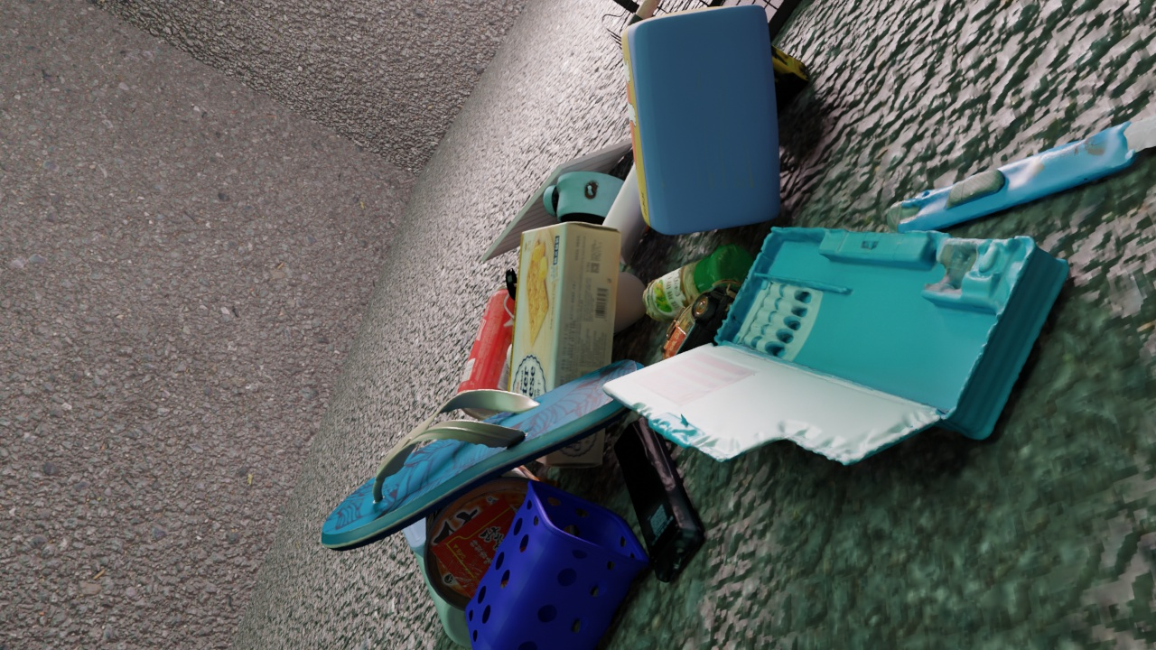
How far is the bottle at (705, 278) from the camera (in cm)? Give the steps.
Edge pixels: (645, 313), (753, 256)
Real size ≈ 9.7 cm
Apparent size = √((753 - 645)² + (313 - 256)²) = 122 px
Focal length ≈ 830 px
Depth = focal length · real size / apparent size = 830 · 9.7 / 122 = 66.0 cm
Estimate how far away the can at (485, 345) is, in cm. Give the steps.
Edge pixels: (508, 291), (467, 414)
Real size ≈ 16.2 cm
Apparent size = √((508 - 467)² + (414 - 291)²) = 130 px
Depth = focal length · real size / apparent size = 830 · 16.2 / 130 = 103.4 cm
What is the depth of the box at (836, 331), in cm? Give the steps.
Edge pixels: (603, 387), (1010, 396)
Real size ≈ 22.8 cm
Apparent size = √((1010 - 603)² + (396 - 387)²) = 407 px
Depth = focal length · real size / apparent size = 830 · 22.8 / 407 = 46.5 cm
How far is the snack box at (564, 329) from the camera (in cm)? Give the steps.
Edge pixels: (573, 222), (551, 465)
Real size ≈ 22.0 cm
Apparent size = √((573 - 551)² + (465 - 222)²) = 244 px
Depth = focal length · real size / apparent size = 830 · 22.0 / 244 = 74.8 cm
